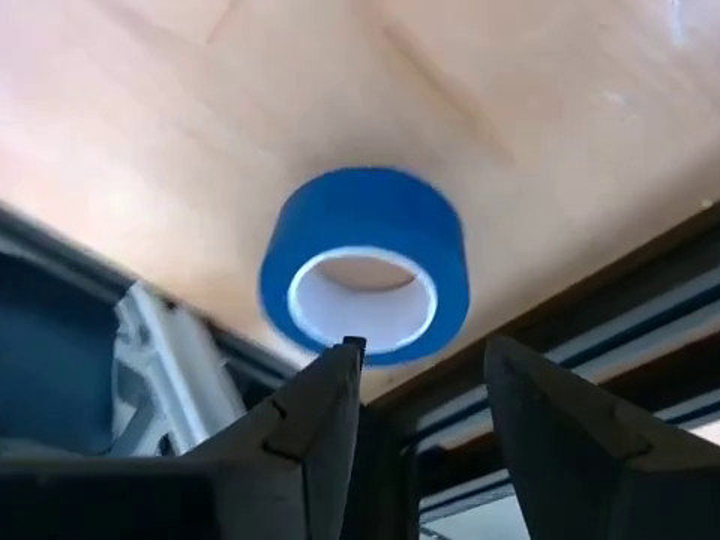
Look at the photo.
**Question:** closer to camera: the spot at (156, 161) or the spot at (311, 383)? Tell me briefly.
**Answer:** Looks like the spot at (311, 383).

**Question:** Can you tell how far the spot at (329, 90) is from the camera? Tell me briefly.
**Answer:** Around 0.132 meters.

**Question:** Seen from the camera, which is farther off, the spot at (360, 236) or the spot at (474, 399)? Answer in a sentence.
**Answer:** The more distant is the spot at (474, 399).

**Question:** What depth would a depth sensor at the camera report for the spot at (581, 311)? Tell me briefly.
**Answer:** Looks like 0.166 meters.

